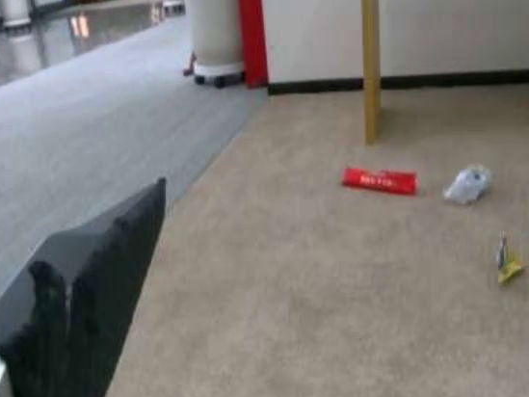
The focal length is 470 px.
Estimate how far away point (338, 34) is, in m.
2.189
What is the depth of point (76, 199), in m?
1.544
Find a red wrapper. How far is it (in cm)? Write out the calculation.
Pixel: (385, 181)
Opposite edges: (343, 177), (416, 184)
Apparent span = √((416 − 343)² + (184 − 177)²) = 73 px
Physical span ≈ 21.3 cm
Distance from the camera = focal length × physical span / apparent span = 470 × 21.3 / 73 = 137.1 cm
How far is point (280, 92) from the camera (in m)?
2.320
